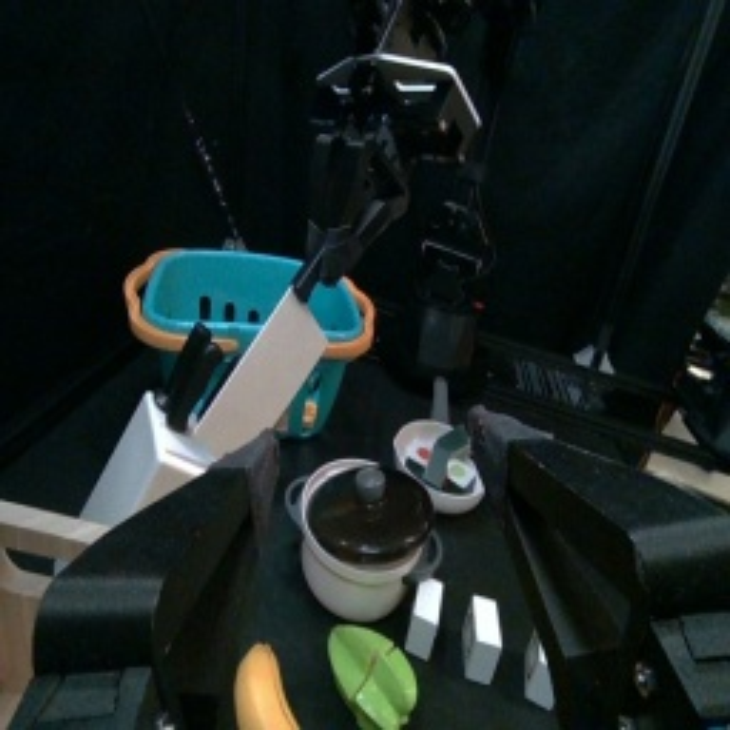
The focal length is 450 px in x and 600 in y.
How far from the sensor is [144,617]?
6.9 cm

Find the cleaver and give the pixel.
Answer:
[269, 374]

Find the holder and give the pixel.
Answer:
[155,463]

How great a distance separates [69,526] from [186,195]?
0.483m

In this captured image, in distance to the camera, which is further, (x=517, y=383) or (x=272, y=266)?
(x=517, y=383)

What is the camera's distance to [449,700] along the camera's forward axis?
1.028 feet

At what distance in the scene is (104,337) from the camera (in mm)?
512

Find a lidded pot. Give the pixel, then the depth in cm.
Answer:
(372, 528), 32.7 cm

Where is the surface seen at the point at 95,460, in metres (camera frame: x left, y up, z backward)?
(0.251, -0.064, -0.410)

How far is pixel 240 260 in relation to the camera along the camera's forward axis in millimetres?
510

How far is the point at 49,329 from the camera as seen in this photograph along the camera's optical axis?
0.439 m

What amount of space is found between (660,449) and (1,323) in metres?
0.747

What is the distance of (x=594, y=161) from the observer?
64.9 centimetres

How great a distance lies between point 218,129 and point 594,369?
63.4 cm

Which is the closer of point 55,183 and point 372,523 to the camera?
point 372,523

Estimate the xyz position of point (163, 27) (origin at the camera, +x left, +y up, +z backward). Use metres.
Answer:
(0.245, 0.310, -0.535)

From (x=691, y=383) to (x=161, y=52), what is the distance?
786 mm

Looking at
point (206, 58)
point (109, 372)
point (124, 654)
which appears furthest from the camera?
point (206, 58)

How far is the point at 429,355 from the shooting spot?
597 millimetres

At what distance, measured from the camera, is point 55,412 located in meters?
0.436
